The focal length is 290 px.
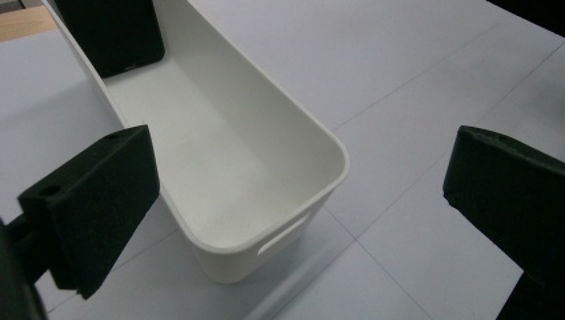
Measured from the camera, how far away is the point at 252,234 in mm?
225

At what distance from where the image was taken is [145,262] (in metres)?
0.204

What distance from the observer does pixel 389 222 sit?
0.249 m

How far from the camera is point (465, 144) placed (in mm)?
81

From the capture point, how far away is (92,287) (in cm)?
6.2

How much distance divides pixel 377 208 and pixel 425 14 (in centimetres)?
39.6

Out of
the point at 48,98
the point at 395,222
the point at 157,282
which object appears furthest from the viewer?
the point at 48,98

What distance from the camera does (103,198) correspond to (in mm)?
65

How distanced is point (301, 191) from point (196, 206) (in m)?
0.085

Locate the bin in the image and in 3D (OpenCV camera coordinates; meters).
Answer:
(228, 160), at (-0.048, 0.000, 0.260)

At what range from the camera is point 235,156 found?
263 mm

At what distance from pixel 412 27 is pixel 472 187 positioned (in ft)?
1.488

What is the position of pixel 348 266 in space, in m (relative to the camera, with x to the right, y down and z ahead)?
(0.051, 0.082, 0.223)

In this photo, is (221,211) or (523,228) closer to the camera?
(523,228)

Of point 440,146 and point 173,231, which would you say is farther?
point 440,146

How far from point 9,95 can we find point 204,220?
22.8 cm

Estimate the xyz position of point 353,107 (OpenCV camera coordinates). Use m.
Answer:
(0.080, -0.060, 0.327)

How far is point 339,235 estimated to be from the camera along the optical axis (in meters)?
0.236

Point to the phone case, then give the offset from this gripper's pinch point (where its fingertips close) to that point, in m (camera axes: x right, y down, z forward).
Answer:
(111,30), offset (-0.168, -0.120, 0.166)
